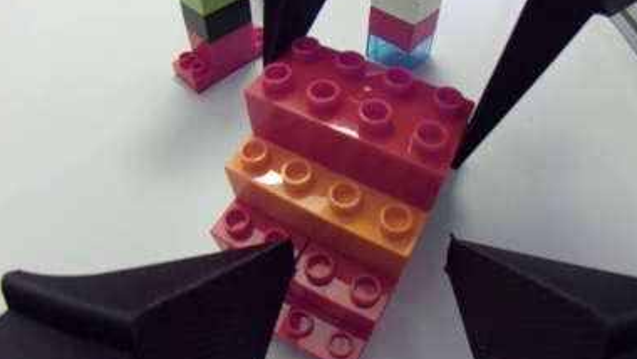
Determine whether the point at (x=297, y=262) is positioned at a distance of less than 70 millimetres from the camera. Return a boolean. false
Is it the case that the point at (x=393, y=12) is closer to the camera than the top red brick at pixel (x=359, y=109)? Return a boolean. false
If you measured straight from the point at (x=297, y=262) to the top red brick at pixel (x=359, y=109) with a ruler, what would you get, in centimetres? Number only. 5.3
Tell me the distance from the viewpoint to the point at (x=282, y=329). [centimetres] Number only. 12.8
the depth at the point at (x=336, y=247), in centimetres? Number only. 12.0
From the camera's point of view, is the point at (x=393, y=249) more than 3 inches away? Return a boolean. true
